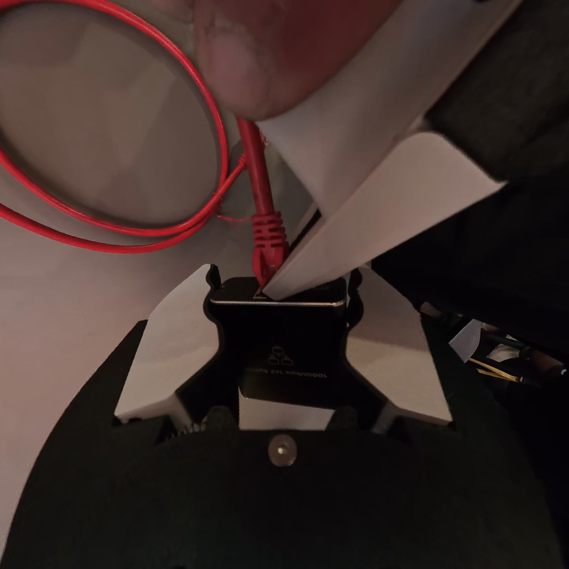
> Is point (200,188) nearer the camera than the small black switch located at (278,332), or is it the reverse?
The small black switch located at (278,332)
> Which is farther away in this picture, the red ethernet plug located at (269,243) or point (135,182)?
Point (135,182)
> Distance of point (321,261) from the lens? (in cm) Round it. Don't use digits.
Six centimetres
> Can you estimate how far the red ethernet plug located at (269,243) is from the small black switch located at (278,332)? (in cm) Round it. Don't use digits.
Three centimetres
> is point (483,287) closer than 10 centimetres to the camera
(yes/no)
No
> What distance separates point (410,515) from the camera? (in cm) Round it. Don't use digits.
Four centimetres
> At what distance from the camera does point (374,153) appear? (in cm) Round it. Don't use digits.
Four centimetres
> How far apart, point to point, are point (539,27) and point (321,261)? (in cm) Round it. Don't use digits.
Five centimetres
